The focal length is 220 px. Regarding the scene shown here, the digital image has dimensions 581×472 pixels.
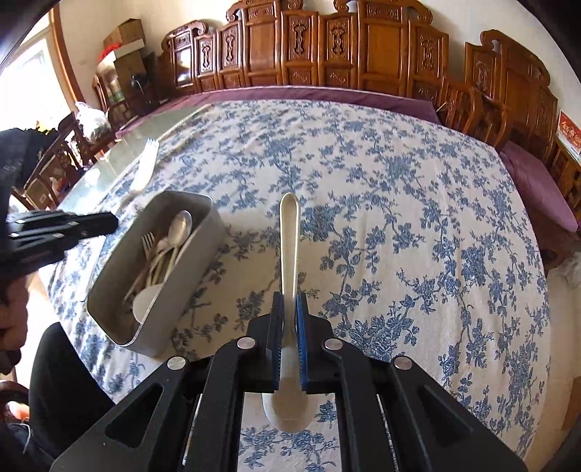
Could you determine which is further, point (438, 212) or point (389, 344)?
point (438, 212)

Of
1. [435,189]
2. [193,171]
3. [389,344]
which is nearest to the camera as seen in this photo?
[389,344]

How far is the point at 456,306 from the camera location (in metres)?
0.200

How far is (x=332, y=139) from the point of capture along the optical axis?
41.6 centimetres

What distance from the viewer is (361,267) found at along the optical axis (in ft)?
0.812

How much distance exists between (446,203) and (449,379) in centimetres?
26.1

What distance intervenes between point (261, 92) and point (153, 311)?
48.85 inches

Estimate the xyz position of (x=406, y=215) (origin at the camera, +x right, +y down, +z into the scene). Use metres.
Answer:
(0.166, -0.042, 0.284)

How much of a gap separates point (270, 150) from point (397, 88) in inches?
38.58

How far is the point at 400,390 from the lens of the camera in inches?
2.11

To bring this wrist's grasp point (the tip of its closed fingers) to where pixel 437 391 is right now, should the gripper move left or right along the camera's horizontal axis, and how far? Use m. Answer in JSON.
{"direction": "right", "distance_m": 0.047}

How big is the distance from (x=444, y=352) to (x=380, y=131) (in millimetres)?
454

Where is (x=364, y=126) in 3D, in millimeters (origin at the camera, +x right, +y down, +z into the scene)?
(174, -275, 445)

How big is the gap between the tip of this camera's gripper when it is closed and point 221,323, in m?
0.132

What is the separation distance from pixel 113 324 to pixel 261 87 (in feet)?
4.494

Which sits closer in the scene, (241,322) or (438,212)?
(241,322)

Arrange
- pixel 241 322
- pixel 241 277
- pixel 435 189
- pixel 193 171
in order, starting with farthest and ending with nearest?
pixel 193 171 → pixel 435 189 → pixel 241 277 → pixel 241 322

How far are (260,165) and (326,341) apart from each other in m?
0.355

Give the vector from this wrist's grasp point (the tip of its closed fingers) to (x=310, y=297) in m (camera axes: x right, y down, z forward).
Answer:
(0.021, 0.019, 0.105)

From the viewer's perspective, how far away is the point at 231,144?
445 millimetres

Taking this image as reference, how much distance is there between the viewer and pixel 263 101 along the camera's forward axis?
1.975 feet

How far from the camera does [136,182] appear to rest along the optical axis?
0.423 metres

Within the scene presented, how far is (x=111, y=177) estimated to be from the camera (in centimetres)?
48.2

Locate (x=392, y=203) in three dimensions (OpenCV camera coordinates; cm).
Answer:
(15.2, -6.2, 30.0)

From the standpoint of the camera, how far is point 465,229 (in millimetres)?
259

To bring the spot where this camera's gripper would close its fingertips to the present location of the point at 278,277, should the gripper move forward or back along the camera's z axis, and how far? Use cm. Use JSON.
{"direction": "forward", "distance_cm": 12.3}

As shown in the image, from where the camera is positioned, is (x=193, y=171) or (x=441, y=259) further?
(x=193, y=171)
